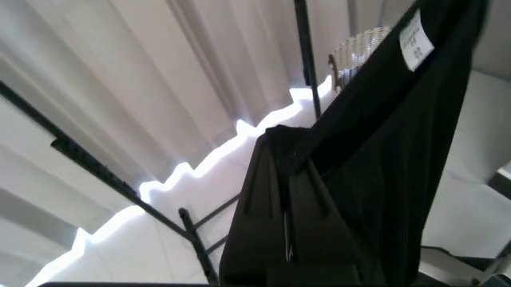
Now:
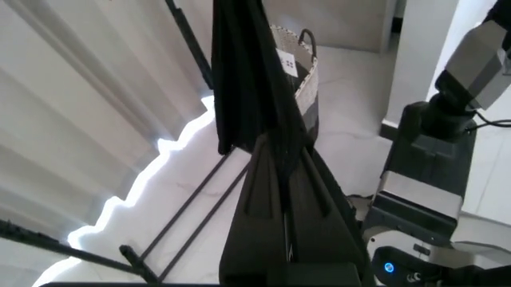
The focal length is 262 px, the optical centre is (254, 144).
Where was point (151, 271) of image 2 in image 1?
[201, 242]
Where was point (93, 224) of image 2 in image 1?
[163, 182]
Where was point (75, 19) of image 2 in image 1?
out of view
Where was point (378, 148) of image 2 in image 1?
[480, 198]
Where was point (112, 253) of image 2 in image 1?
[171, 214]
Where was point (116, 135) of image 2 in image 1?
[202, 108]
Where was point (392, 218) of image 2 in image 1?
out of view
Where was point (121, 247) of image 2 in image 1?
[180, 209]
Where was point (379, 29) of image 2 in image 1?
out of view
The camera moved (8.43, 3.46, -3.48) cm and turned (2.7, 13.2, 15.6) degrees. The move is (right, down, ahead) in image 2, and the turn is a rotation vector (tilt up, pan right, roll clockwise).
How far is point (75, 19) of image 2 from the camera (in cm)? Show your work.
In image 1: out of view, so can't triangulate
Depth by eye ~ 93.1 cm
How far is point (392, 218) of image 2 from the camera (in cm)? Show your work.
In image 1: out of view, so can't triangulate
Depth by eye ~ 52.4 cm
